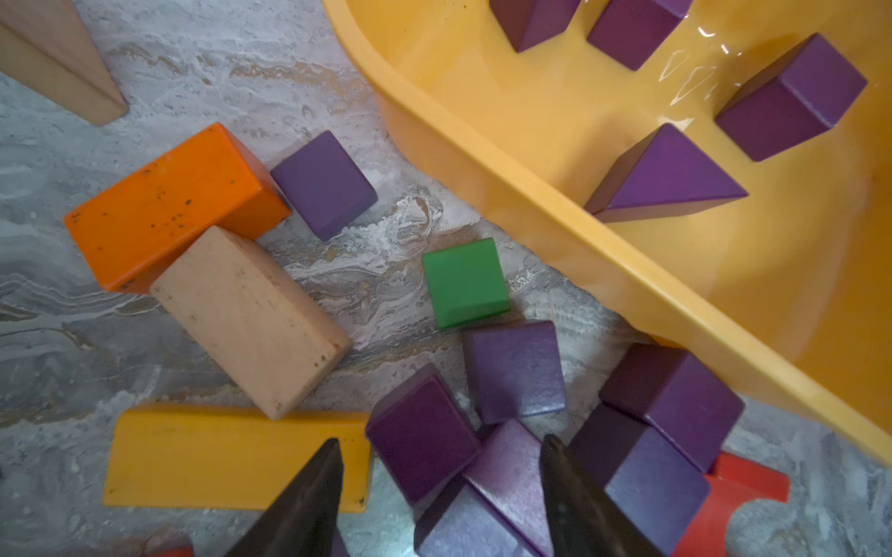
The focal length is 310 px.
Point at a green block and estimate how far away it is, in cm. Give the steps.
Position in the image: (462, 269)
Edge pixels: (431, 292), (503, 273)
Span in the image = √((503 − 431)² + (292 − 273)²) = 74 px
Real span ≈ 3.0 cm
Distance = focal length × real span ÷ span in the image = 310 × 3.0 ÷ 74 = 12.6 cm
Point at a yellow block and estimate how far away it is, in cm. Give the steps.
Position in the image: (200, 457)
Edge pixels: (111, 453), (369, 461)
Span in the image = √((369 − 111)² + (461 − 453)²) = 258 px
Real span ≈ 9.0 cm
Distance = focal length × real span ÷ span in the image = 310 × 9.0 ÷ 258 = 10.8 cm
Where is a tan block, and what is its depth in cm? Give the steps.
Position in the image: (261, 327)
Edge pixels: (185, 251), (316, 384)
Span in the image = √((316 − 185)² + (384 − 251)²) = 187 px
Real span ≈ 6.0 cm
Distance = focal length × real span ÷ span in the image = 310 × 6.0 ÷ 187 = 9.9 cm
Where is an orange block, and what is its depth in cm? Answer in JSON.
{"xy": [206, 184], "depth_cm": 10.8}
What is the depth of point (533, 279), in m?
0.14
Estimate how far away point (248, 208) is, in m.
0.11
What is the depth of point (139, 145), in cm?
13.7
